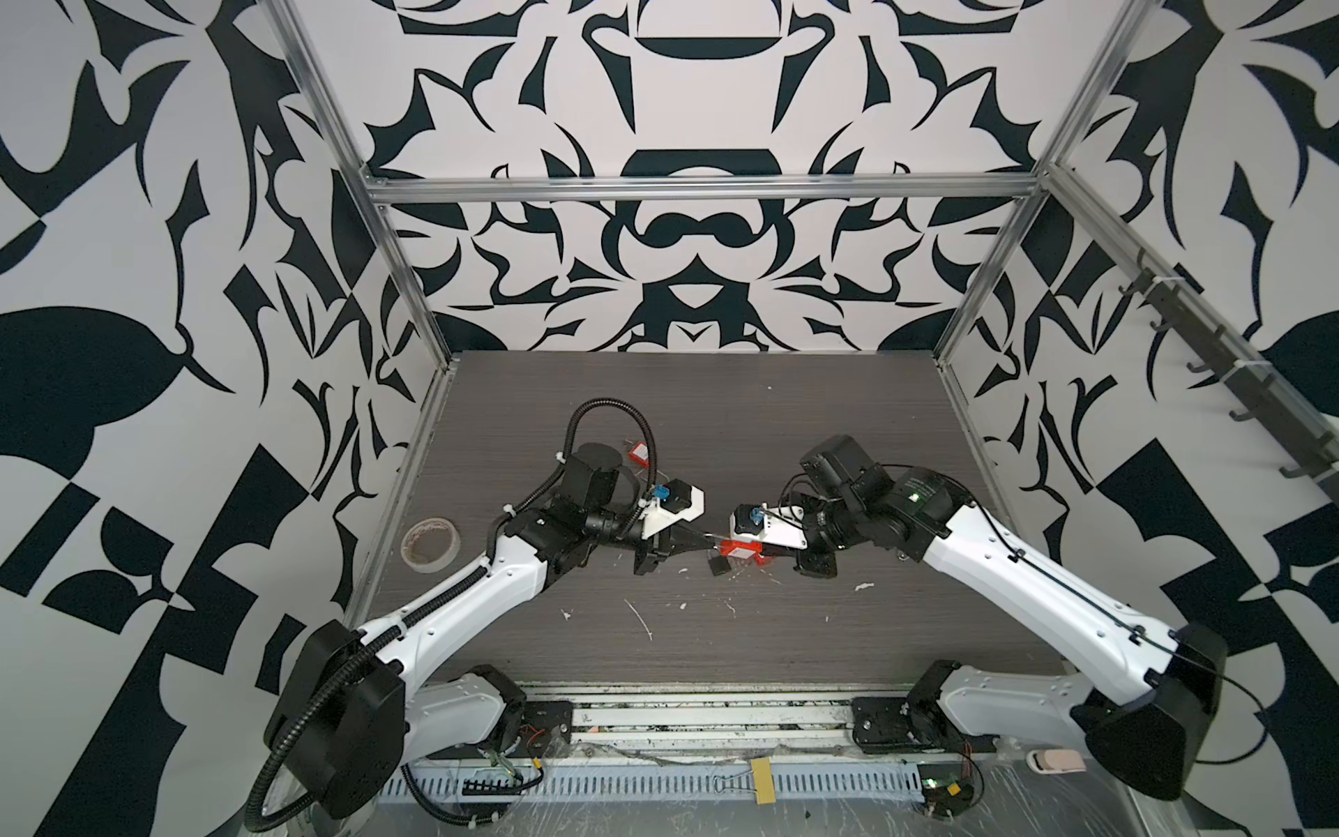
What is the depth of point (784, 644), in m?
0.83
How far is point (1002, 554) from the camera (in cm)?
47.3
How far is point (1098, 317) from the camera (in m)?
0.84
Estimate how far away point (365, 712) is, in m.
0.40
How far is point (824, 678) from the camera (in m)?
0.80
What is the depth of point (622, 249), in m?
1.09
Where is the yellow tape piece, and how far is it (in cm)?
(765, 791), 69.8 cm
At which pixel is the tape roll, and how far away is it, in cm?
(429, 546), 93.2 cm
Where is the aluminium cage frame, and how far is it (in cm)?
(1038, 182), 93.9 cm
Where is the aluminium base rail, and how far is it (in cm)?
(556, 749), 73.1 cm
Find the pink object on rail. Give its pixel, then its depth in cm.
(1063, 759), 70.5 cm
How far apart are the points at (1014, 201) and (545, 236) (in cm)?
90.0
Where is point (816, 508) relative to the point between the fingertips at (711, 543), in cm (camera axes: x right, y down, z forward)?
12.5, -5.9, -6.7
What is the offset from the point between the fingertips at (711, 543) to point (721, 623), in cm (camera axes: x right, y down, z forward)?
2.6, 16.6, 14.0
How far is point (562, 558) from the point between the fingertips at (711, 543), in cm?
22.0
